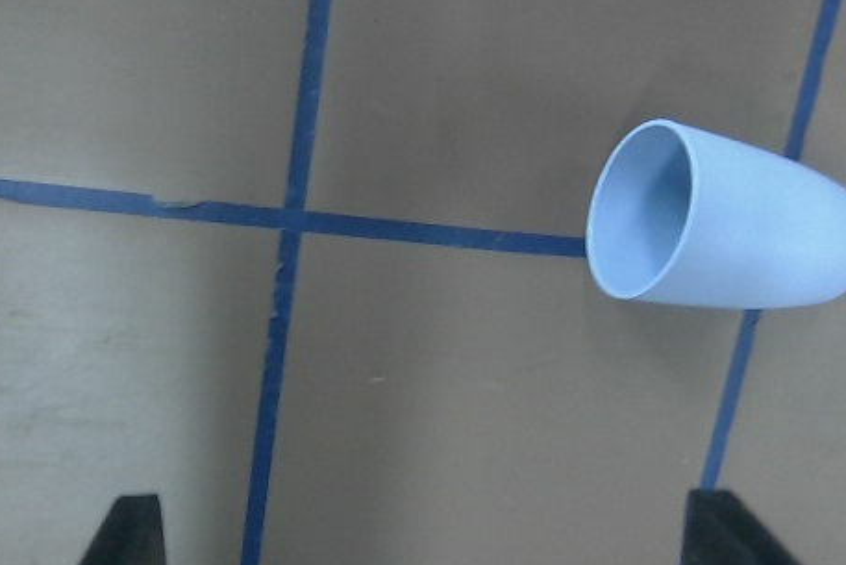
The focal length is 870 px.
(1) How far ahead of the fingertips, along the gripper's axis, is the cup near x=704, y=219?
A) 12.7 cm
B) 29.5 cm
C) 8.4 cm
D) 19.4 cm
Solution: D)
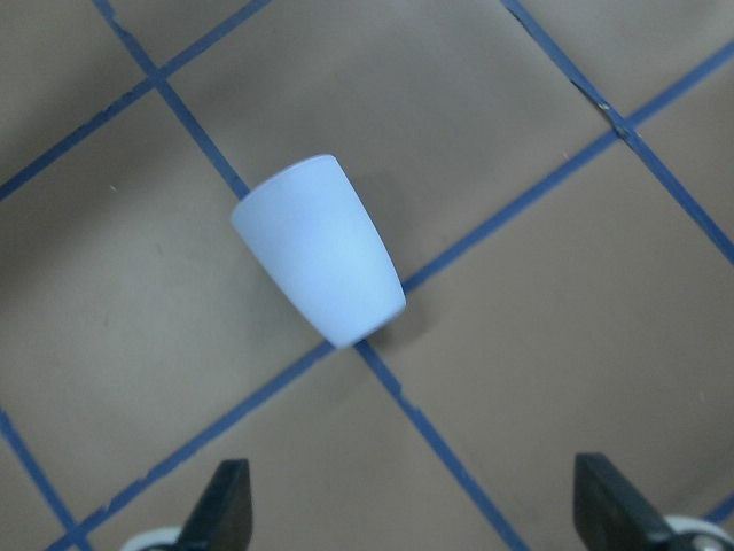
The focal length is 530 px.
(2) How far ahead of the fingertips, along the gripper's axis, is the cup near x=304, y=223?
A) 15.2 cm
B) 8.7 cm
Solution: A)
